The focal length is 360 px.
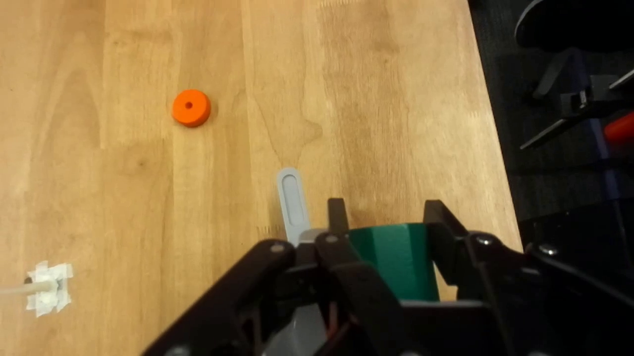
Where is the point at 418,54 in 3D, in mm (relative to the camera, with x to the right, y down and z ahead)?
(95, -119, 345)

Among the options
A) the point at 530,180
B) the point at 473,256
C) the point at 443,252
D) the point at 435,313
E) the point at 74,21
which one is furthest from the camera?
the point at 530,180

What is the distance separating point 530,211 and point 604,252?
62.9cm

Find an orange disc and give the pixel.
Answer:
[191, 107]

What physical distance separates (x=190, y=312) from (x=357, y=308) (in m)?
0.041

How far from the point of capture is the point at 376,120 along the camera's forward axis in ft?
1.101

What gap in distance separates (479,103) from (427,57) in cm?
6.5

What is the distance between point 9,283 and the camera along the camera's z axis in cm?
34.5

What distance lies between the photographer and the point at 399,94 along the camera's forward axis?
1.111ft

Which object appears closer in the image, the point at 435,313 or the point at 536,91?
the point at 435,313

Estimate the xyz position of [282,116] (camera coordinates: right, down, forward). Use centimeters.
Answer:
(-3.4, -6.1, 34.8)

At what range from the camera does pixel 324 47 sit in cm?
35.8

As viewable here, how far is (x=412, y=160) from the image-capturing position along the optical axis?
32.4 cm

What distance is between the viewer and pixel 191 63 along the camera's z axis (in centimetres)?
37.2

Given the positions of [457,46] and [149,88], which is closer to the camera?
[457,46]

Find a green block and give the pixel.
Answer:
(396,257)

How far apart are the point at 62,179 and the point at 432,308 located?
0.391m

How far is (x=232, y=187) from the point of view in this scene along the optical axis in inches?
13.33

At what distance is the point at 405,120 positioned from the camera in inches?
13.09
